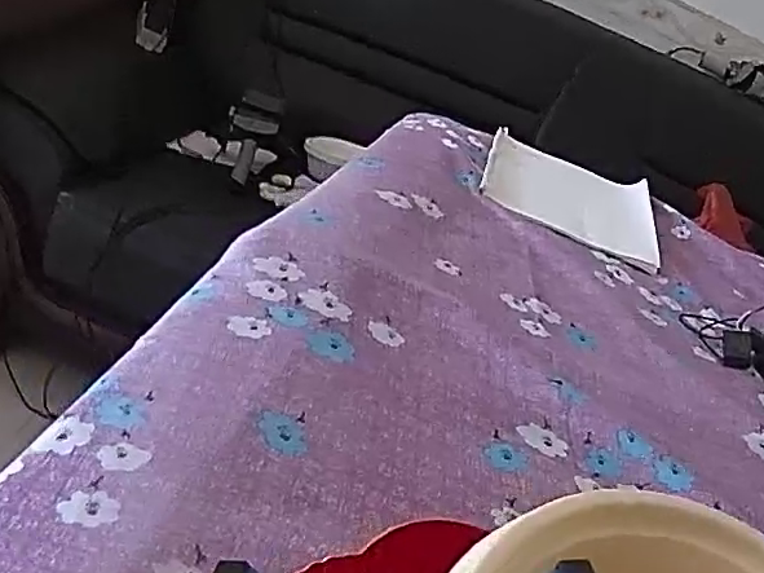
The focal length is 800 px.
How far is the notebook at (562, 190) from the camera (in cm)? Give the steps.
True size ~ 17.5 cm
Edges: (488, 159), (656, 230)
Size in pixels = sqrt((656 - 488)**2 + (230 - 159)**2) = 182 px
Distance from the camera = focal length * true size / size in pixels = 800 * 17.5 / 182 = 76.9 cm
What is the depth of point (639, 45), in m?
1.59
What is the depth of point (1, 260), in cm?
126.5
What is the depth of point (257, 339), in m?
0.36
